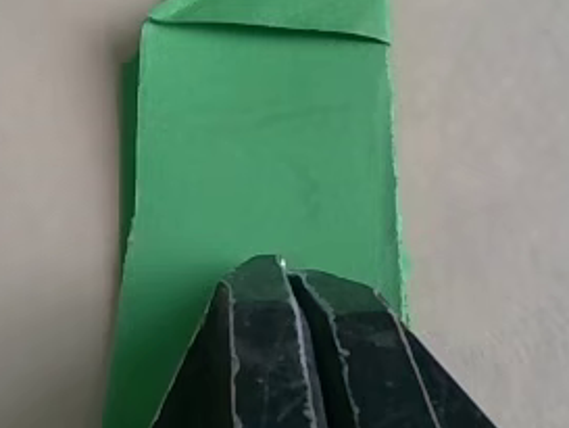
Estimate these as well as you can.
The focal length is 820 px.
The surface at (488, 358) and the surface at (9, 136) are 7.4 centimetres apart.
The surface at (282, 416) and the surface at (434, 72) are 7.9 centimetres apart.
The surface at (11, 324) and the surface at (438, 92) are 7.2 centimetres apart.
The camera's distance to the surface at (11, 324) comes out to 10.5 centimetres.
